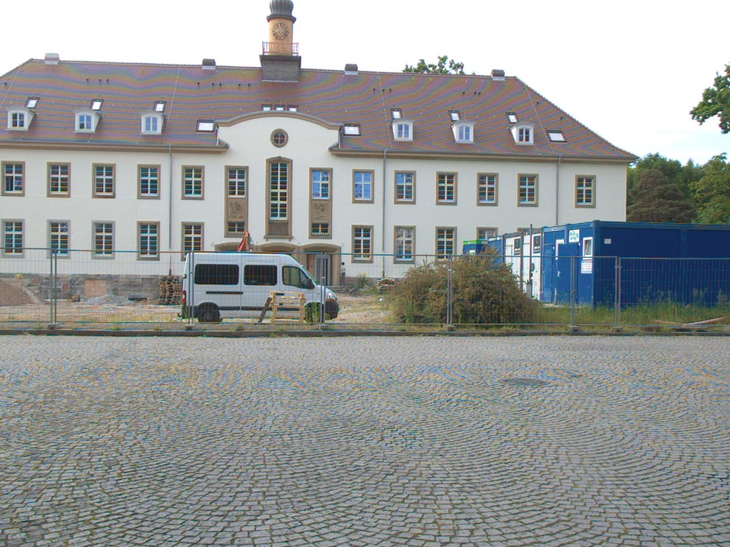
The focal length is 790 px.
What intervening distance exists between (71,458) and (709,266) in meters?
23.7

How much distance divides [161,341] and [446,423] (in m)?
10.4

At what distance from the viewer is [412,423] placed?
26.7 ft

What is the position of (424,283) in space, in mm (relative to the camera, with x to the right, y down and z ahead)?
(1828, 287, 24385)

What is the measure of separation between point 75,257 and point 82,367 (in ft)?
145

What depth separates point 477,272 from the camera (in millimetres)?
23429

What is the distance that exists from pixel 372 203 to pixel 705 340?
38.8 metres

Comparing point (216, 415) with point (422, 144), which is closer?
point (216, 415)

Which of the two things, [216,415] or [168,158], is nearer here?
[216,415]

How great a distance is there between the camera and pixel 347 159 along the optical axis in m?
55.6

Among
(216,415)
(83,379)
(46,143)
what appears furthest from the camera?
(46,143)

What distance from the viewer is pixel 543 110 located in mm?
61340

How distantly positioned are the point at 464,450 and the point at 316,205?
161 feet

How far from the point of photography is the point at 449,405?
30.7ft

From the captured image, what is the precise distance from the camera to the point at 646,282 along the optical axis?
2554 cm

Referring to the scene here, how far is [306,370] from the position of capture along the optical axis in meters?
12.4

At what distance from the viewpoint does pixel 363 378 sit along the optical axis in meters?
11.6

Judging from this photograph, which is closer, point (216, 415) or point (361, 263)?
point (216, 415)

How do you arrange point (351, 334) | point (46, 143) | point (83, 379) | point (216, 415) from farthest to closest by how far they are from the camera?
point (46, 143), point (351, 334), point (83, 379), point (216, 415)

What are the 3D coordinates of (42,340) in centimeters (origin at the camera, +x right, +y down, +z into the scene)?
(-693, 138, 1708)

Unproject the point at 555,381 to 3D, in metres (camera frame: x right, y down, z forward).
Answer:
(2.71, 1.48, 11.33)

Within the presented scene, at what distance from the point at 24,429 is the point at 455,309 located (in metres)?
16.0

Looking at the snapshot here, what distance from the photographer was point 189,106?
58209 millimetres
